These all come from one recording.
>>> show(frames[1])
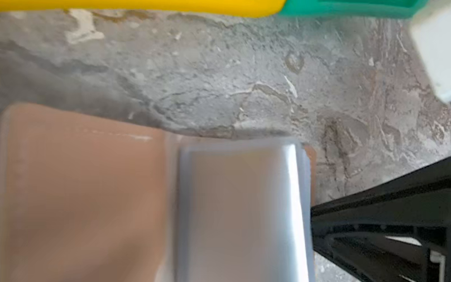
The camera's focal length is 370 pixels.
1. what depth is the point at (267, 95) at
~0.190 metres
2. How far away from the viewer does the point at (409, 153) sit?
~0.268 metres
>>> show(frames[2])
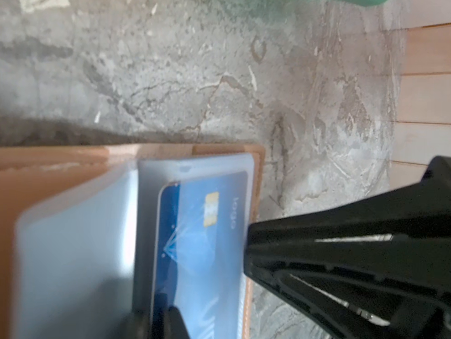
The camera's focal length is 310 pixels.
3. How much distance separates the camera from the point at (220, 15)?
~0.121 metres
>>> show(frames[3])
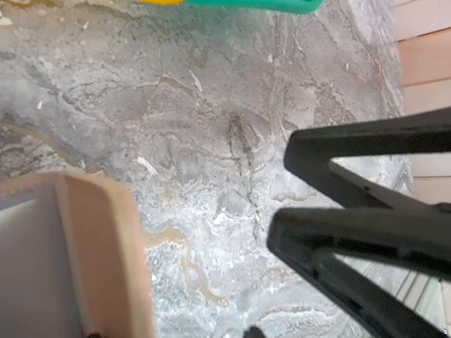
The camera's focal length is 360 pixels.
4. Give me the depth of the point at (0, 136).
~0.110 metres
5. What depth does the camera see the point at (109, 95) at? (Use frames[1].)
~0.147 metres
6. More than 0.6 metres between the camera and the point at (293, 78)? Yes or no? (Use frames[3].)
no
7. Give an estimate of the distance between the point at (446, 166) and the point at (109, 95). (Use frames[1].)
~0.147 metres
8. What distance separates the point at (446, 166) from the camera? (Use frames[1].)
~0.161 metres
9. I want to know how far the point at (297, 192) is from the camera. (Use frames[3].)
~0.273 metres
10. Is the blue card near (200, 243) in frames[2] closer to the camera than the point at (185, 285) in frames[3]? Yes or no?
yes
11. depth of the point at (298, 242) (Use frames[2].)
~0.137 metres
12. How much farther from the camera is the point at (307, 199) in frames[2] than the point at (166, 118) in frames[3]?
0.068 metres
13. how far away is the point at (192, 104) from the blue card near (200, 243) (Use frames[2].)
~0.047 metres
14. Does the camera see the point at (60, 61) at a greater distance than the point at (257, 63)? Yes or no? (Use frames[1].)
no
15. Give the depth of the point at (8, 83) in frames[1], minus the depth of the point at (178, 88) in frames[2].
0.024 metres
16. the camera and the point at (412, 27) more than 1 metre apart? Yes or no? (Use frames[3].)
no
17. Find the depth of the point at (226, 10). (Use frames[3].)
~0.211 metres
